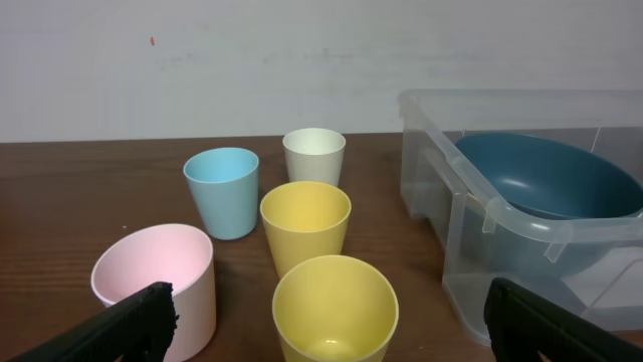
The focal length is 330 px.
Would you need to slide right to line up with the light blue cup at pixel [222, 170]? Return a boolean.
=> False
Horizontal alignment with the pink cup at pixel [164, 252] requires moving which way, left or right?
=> Left.
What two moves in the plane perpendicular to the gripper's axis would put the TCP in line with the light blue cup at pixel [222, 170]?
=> Left by 11.3 cm / down by 7.7 cm.
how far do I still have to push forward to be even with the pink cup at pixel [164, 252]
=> 13.6 cm.
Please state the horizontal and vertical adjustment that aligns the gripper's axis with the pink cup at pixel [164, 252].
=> Left by 12.7 cm / down by 9.3 cm.
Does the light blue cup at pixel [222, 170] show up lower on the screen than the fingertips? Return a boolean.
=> False.
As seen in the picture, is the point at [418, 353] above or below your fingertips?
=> Below.
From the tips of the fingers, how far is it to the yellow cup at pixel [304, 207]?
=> 22.4 cm.
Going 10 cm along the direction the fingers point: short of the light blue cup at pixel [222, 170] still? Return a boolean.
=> True
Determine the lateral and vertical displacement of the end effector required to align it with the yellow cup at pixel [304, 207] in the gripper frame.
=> Left by 1.8 cm / down by 9.1 cm.
